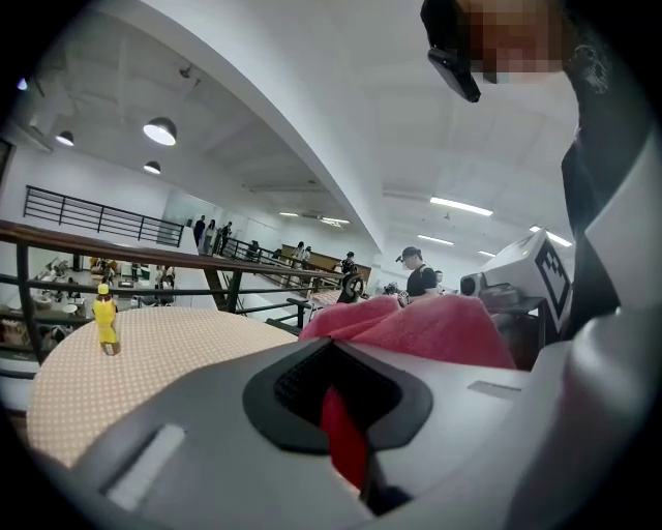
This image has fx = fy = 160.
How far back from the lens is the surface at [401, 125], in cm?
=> 231.4
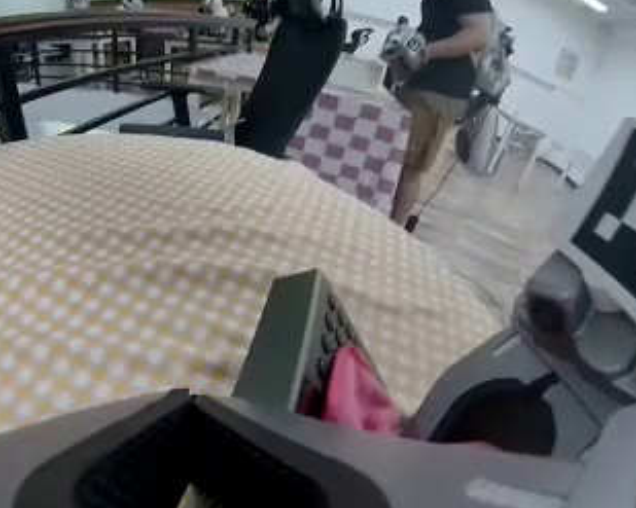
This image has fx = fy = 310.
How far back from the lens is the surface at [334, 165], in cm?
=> 139.8
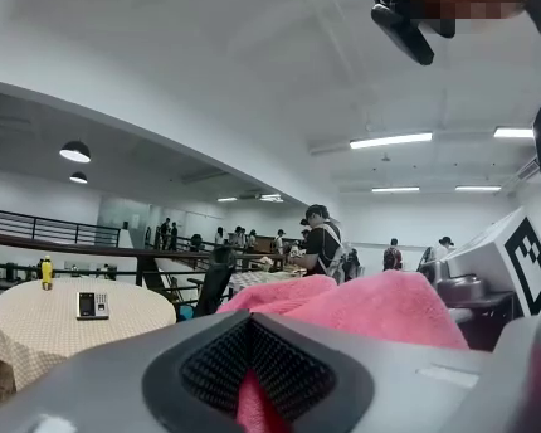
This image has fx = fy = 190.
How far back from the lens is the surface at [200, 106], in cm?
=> 230.5
